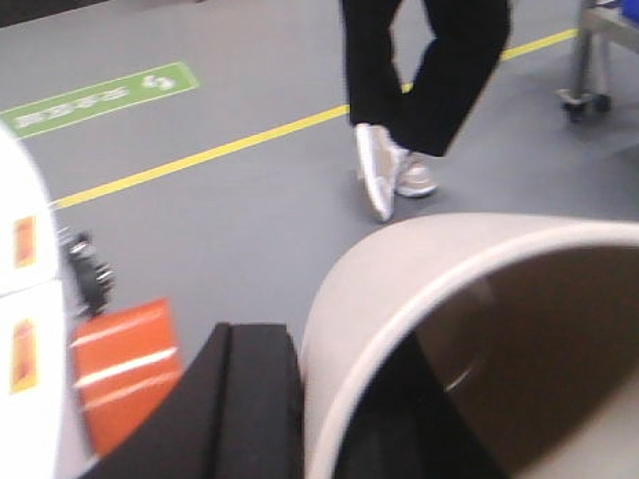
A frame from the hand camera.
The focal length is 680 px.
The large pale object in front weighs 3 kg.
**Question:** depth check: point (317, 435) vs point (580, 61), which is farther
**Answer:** point (580, 61)

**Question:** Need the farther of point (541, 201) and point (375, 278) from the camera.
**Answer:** point (541, 201)

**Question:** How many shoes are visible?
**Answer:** Two shoes are visible.

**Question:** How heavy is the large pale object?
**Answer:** It weighs 3 kg.

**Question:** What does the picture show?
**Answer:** A large, pale rounded object with an opening is close to the camera, with a grey floor and a person's legs behind it.

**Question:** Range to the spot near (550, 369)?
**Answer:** 0.6 feet

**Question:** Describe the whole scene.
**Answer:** A pale, hollow-looking object and dark gripper parts fill the lower part of the view, with white and orange items at the left. Behind them is a grey floor with a yellow line and a green marking with white symbols. A person in dark trousers and light shoes stands near the top, and part of something on wheels is at the upper right.

